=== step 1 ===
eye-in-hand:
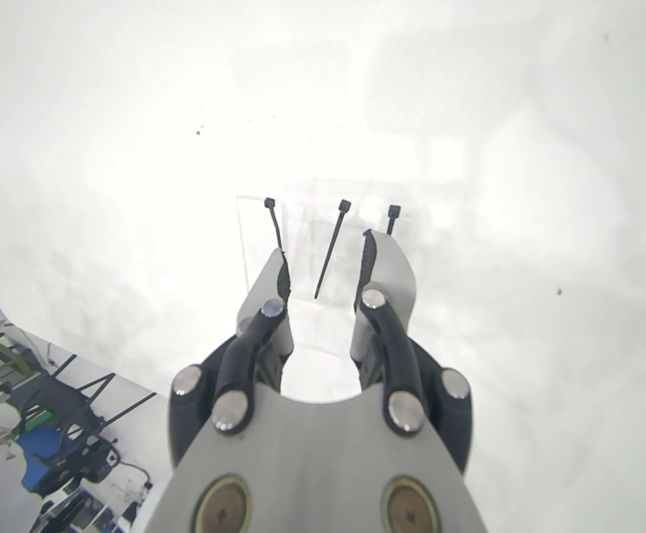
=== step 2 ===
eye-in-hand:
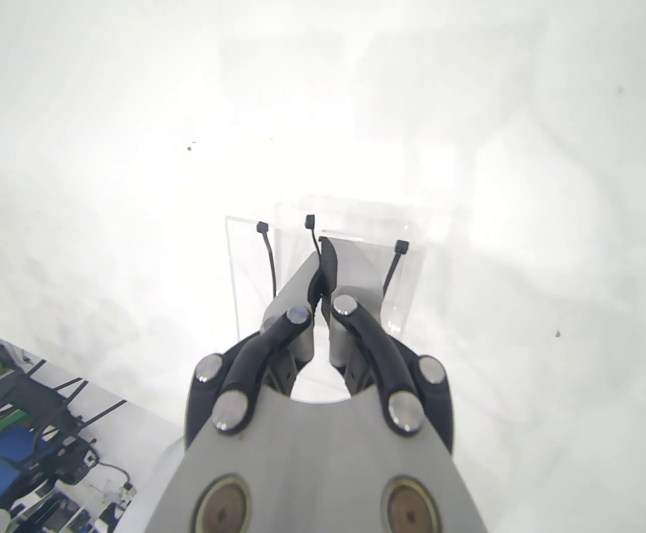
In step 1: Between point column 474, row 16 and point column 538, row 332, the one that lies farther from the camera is point column 538, row 332.
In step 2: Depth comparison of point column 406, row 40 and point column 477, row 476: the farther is point column 477, row 476.
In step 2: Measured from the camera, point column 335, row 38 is 102mm away.
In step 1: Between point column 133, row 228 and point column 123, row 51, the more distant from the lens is point column 133, row 228.
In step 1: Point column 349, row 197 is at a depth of 142mm.
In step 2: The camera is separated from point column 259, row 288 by 173mm.
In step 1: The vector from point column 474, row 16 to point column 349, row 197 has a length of 92mm.
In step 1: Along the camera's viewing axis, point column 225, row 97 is 141mm out.
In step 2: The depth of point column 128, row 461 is 2971mm.
